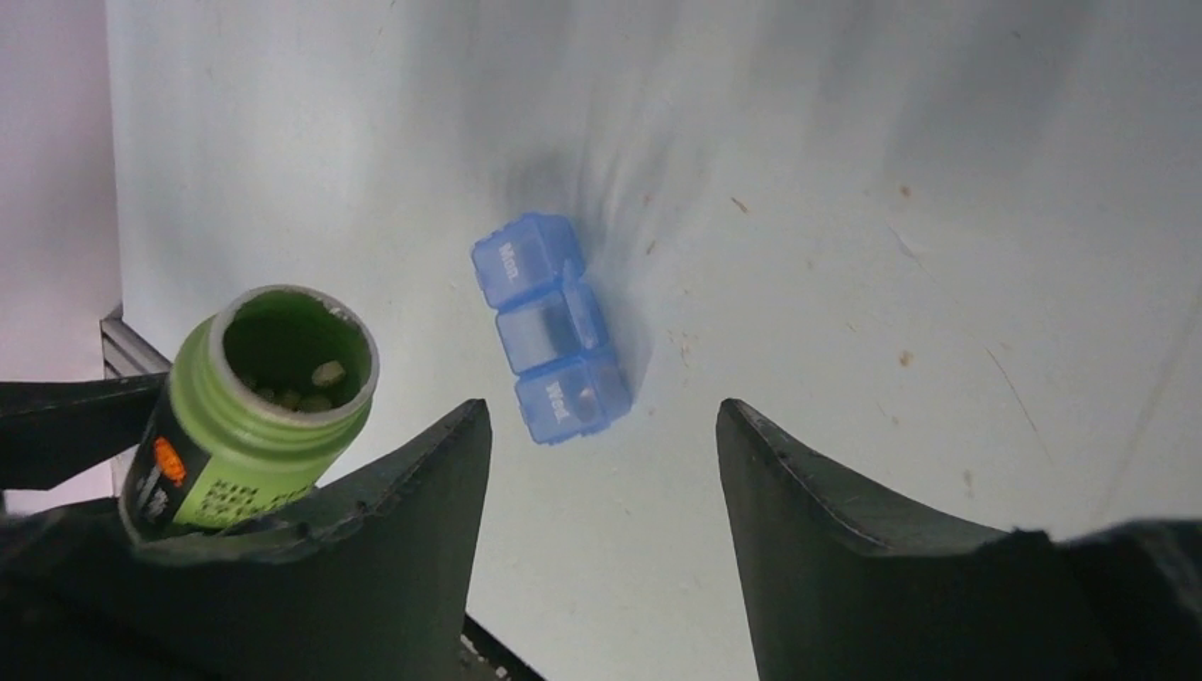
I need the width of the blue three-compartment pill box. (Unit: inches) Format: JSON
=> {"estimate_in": 1.6}
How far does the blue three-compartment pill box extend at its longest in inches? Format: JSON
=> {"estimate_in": 3.3}
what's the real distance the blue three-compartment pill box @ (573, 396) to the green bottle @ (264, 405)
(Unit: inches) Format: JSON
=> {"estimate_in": 4.4}
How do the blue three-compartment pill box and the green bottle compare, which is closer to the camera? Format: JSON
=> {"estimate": "green bottle"}
